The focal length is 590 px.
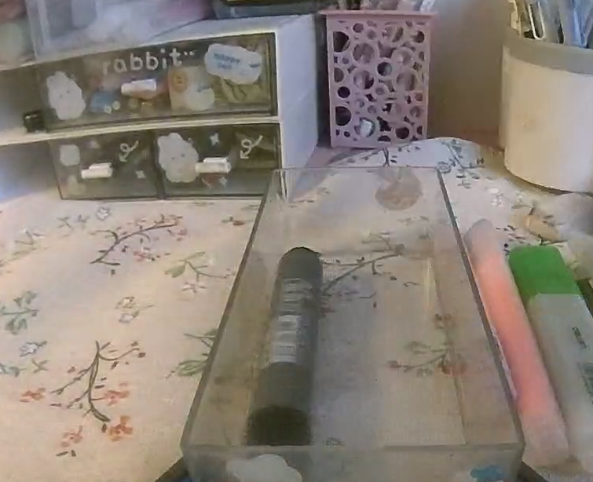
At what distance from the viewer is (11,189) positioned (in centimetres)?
37.1

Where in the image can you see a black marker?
[291, 342]

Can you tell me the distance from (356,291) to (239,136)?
123mm

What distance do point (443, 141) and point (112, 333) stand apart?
0.23 m

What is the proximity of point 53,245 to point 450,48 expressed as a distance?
0.31 metres

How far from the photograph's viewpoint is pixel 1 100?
0.35 meters

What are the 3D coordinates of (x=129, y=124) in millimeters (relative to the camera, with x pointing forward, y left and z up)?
(322, 95, 68)

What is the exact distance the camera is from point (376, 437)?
165 mm

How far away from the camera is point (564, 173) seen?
1.027ft

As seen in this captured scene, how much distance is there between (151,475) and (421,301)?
122 millimetres

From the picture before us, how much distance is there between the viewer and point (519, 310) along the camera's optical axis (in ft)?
0.67

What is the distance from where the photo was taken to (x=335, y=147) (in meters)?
0.41

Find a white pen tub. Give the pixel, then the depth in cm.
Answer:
[587, 115], 29.1 cm

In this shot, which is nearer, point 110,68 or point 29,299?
point 29,299

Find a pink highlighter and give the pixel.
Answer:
(513,342)

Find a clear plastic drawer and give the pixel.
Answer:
(234, 350)

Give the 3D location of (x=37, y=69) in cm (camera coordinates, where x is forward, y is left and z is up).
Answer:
(31.1, 15.2, 10.4)

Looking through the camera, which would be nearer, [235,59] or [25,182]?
[235,59]

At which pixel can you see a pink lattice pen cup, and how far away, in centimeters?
(379, 75), 37.9 centimeters

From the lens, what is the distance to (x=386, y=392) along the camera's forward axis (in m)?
0.18

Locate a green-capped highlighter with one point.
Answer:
(576, 358)

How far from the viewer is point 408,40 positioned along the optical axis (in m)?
0.36
